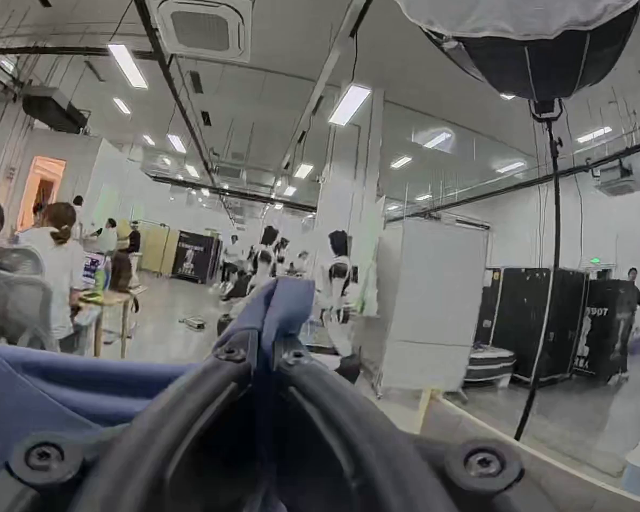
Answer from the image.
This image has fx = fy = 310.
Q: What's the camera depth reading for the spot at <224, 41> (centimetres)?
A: About 246 centimetres.
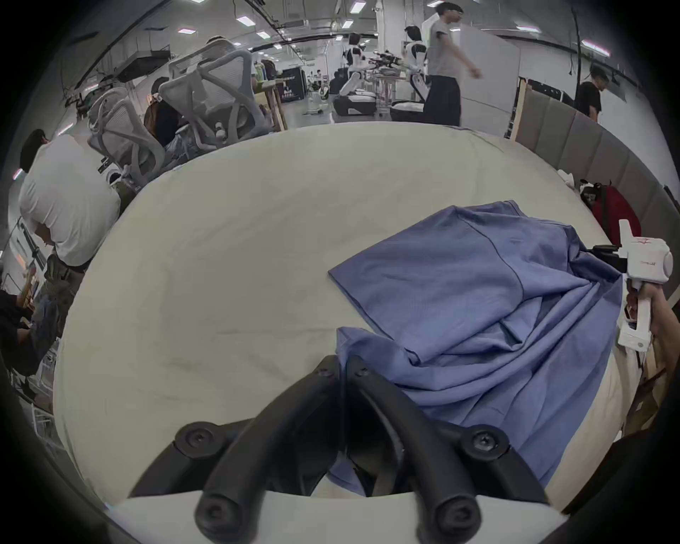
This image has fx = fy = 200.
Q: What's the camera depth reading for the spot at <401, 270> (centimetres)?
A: About 21 centimetres.
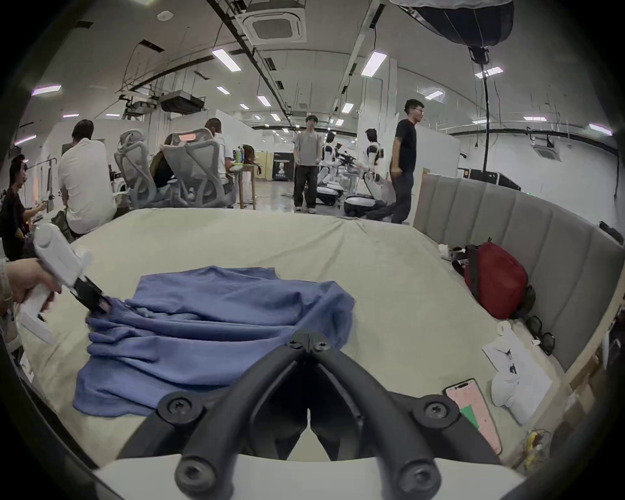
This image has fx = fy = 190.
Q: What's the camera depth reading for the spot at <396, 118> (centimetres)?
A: About 273 centimetres.
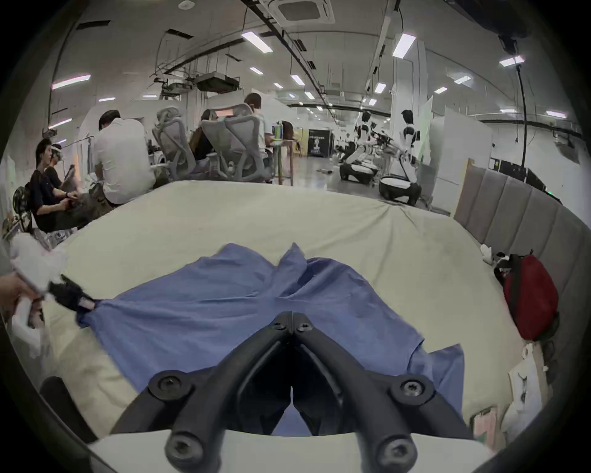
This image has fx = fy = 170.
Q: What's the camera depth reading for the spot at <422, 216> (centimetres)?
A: About 71 centimetres.
